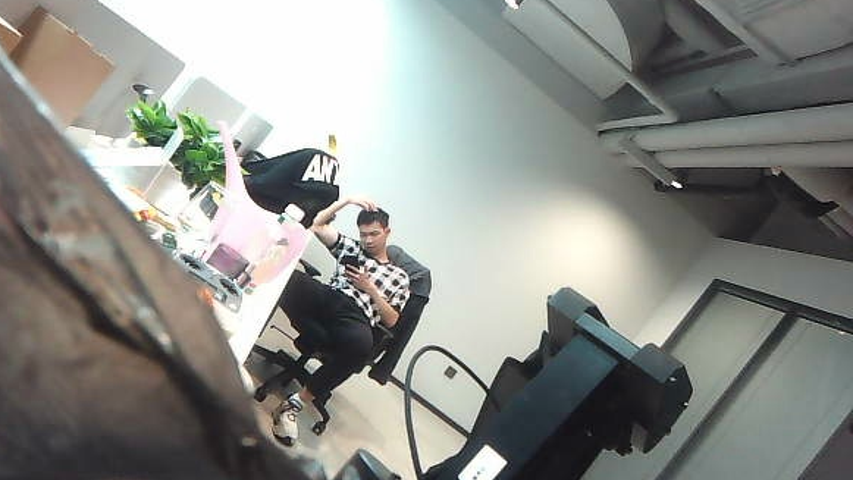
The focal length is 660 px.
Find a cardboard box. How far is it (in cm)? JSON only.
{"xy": [57, 62], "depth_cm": 126.1}
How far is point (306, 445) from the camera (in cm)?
327.7
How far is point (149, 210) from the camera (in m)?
1.046
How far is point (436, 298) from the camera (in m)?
5.250
